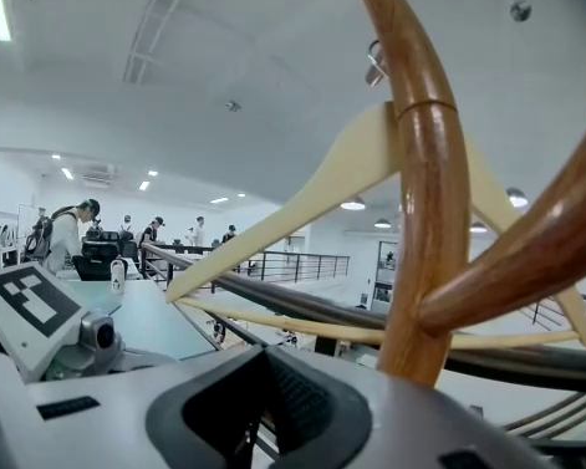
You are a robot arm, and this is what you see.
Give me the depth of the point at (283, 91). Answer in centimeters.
Looks like 258.3 centimeters.
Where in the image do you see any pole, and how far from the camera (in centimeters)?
(428, 207), 6.9 centimeters
